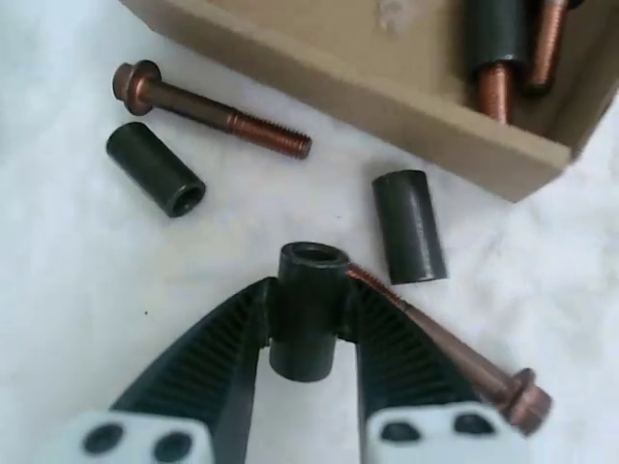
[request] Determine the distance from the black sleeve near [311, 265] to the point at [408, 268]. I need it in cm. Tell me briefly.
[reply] Around 3.3 cm, point to point.
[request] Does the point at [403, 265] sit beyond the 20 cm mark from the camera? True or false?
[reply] False
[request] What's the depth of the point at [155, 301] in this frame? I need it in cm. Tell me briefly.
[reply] Roughly 15.6 cm.
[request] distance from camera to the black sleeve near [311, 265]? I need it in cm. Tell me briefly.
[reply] The black sleeve near [311, 265] sits about 11.4 cm away.
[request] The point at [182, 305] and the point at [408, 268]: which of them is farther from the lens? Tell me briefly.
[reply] It's the point at [182, 305].
